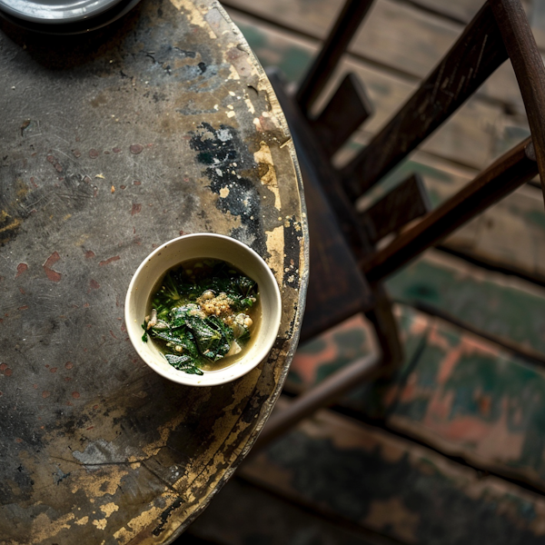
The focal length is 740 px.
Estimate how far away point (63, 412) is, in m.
0.650
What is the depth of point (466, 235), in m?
1.069
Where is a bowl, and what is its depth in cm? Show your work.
Position in the image: (203, 252)
Edge pixels: (126, 295), (281, 312)
Span in pixels = √((281 − 126)² + (312 − 295)²) = 156 px
Physical span ≈ 13.1 cm
Distance from the camera = focal length × physical span ÷ span in pixels = 740 × 13.1 ÷ 156 = 62.1 cm
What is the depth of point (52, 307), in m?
0.659
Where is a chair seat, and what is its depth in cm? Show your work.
Position in the image: (325, 242)
Edge pixels: (272, 73), (340, 322)
Span in pixels = √((340 − 272)² + (322 − 73)²) = 258 px
Physical span ≈ 28.8 cm
Distance from the camera = focal length × physical span ÷ span in pixels = 740 × 28.8 ÷ 258 = 82.6 cm
